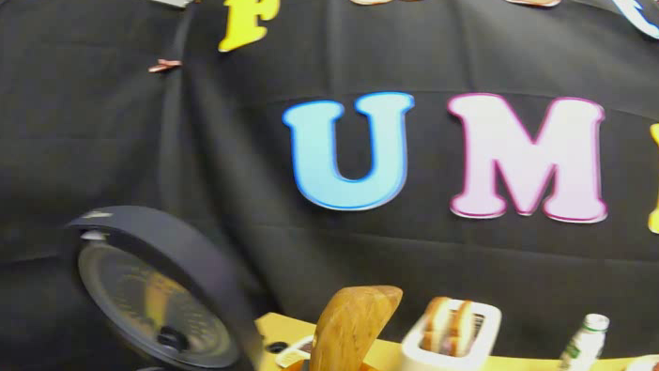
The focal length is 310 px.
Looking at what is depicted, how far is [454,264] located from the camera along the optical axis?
632mm

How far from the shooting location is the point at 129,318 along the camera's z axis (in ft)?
0.983

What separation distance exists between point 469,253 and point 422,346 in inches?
12.45

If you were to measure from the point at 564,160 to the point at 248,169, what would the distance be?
795 mm

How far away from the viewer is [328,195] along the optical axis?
734mm

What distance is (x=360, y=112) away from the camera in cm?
71.0

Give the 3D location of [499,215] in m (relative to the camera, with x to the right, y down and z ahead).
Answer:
(0.382, 0.063, 0.594)

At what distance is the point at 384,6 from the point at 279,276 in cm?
90.1

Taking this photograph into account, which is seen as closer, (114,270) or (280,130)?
(114,270)

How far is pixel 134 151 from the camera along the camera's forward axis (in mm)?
900

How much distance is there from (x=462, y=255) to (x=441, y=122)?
348 millimetres

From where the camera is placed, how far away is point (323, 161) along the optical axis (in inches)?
28.83

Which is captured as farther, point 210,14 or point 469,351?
point 210,14

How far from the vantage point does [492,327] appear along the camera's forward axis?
1.272ft

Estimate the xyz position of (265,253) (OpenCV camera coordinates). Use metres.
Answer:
(-0.172, 0.201, 0.765)

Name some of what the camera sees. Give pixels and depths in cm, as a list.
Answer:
- wooden spoon (345, 343): 9.9 cm

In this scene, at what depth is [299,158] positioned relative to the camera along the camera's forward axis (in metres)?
0.754
